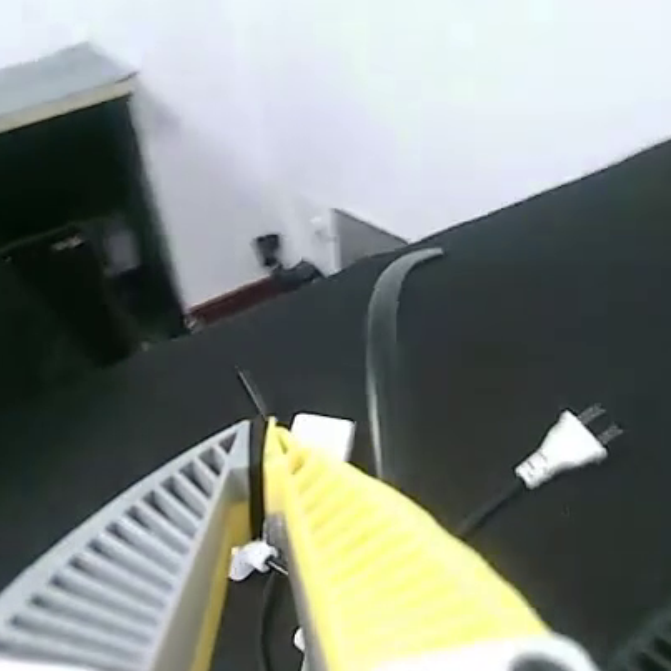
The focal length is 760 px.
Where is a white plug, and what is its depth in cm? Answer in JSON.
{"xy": [571, 447], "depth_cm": 35.2}
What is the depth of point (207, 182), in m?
1.625
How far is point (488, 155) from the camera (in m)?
1.026
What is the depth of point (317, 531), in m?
0.096
